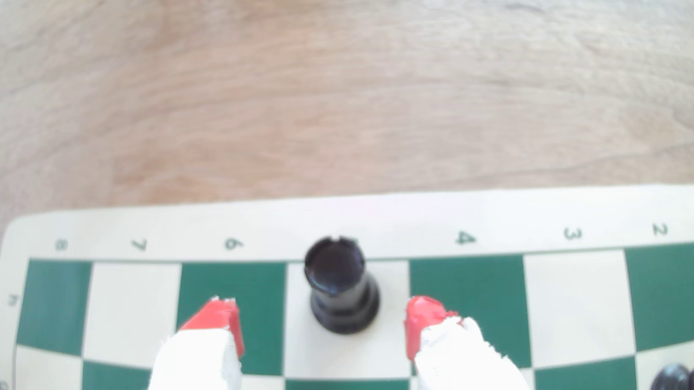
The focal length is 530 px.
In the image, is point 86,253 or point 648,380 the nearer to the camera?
point 648,380

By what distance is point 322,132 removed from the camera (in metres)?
0.188

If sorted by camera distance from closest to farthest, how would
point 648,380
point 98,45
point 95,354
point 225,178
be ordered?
point 648,380, point 95,354, point 225,178, point 98,45

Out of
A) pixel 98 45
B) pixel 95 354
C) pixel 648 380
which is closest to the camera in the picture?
pixel 648 380

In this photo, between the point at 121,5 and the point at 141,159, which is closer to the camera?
the point at 141,159

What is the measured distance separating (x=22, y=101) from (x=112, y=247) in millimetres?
120

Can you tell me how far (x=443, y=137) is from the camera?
183 mm

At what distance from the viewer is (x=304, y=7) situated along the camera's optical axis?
0.222 m

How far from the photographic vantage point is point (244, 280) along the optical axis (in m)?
0.163

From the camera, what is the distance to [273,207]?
17.5 cm

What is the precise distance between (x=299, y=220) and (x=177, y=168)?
5.4cm

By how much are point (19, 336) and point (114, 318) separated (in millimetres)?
51

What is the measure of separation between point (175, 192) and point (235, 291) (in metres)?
0.046

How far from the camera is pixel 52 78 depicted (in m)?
0.223

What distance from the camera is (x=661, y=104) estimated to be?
0.183m

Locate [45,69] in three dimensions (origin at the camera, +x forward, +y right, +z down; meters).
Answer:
(0.228, -0.164, -0.070)

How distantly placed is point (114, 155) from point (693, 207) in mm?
232

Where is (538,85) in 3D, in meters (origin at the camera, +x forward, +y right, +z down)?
(0.190, 0.075, -0.044)

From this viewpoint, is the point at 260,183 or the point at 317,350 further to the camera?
the point at 260,183

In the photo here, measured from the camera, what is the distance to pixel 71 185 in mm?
189

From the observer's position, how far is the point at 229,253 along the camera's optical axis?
168 millimetres

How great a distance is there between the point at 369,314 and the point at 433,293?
21mm

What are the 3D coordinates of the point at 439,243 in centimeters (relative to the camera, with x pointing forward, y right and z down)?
(16.3, 2.9, 1.5)
